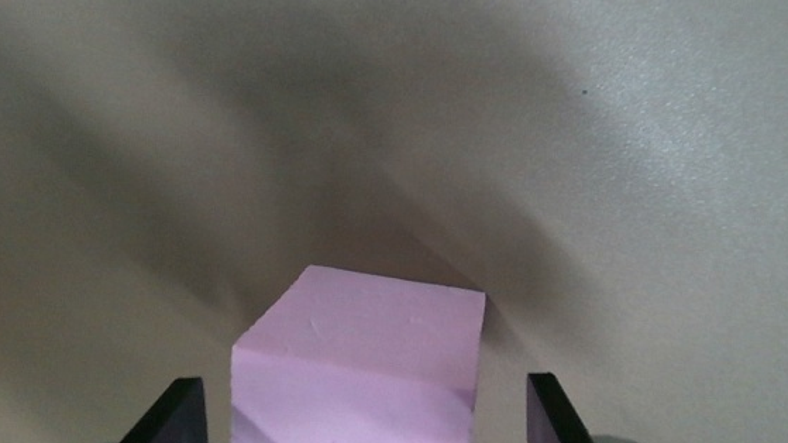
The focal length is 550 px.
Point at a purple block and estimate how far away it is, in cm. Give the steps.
Location: (354, 374)
Edge pixels: (233, 392), (474, 392)
Size in pixels = 474 - 233 = 241 px
Physical size ~ 5.9 cm
Depth = focal length * physical size / size in pixels = 550 * 5.9 / 241 = 13.5 cm
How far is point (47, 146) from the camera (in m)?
0.198
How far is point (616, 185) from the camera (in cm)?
16.5
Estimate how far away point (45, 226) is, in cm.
20.5
